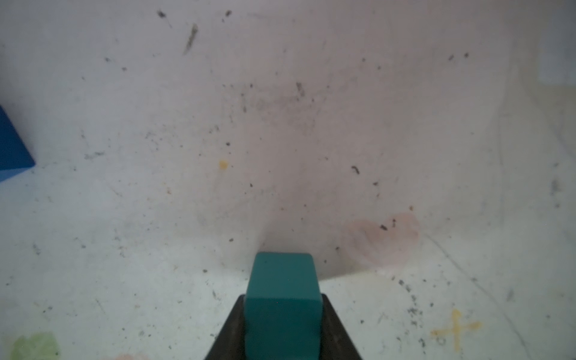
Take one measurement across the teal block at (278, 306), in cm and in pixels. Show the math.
Real span ≈ 2.9 cm
Opposite edges: (244, 306), (322, 306)
Span in pixels = 322 - 244 = 78 px
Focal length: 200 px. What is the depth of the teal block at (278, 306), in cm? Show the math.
Depth = focal length · real span / span in pixels = 200 · 2.9 / 78 = 7.4 cm
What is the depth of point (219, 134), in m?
0.093
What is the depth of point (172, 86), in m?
0.089
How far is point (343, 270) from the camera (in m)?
0.106
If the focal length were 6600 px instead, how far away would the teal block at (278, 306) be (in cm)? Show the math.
Depth = focal length · real span / span in pixels = 6600 · 2.9 / 78 = 245.4 cm
